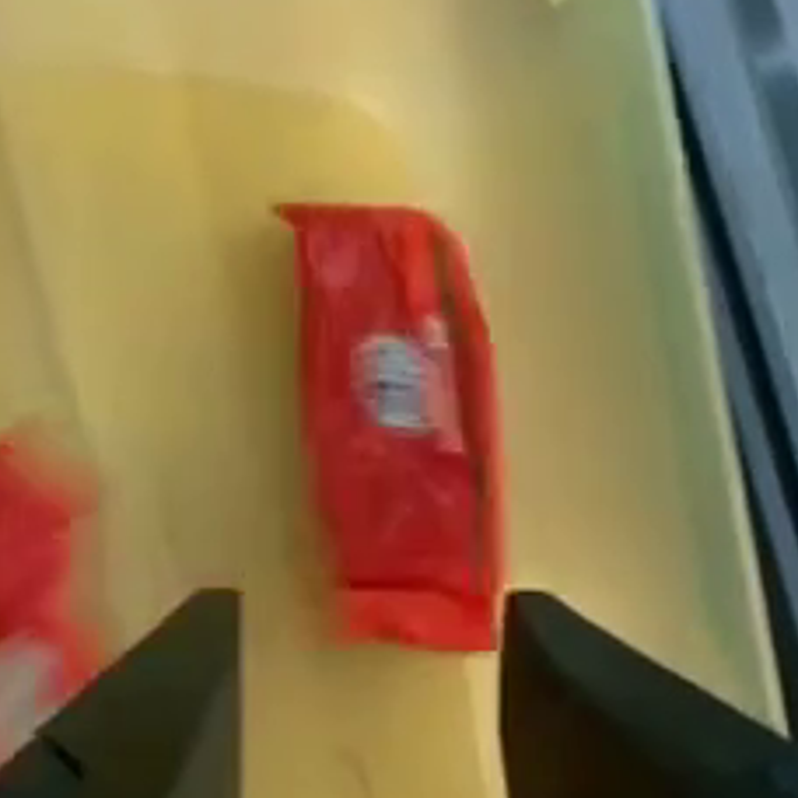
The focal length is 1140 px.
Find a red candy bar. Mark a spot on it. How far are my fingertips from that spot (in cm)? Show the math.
Where the fingertips would meet: at (399, 657), depth ≈ 10.9 cm
Red candy bar: at (400, 365), depth ≈ 19.9 cm
Ahead = object depth − fingertip depth = 19.9 − 10.9 = 9.0 cm
Right of the fingertips ≈ 0.9 cm
Down from the fingertips ≈ -3.5 cm
Total distance = √(ahead² + right² + down²) = √(9.0² + 0.9² + (-3.5)²) = 9.7 cm
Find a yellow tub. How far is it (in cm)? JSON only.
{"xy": [159, 33], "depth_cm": 22.4}
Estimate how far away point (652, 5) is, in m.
0.182
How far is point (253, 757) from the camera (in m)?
0.194
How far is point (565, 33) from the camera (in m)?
0.198
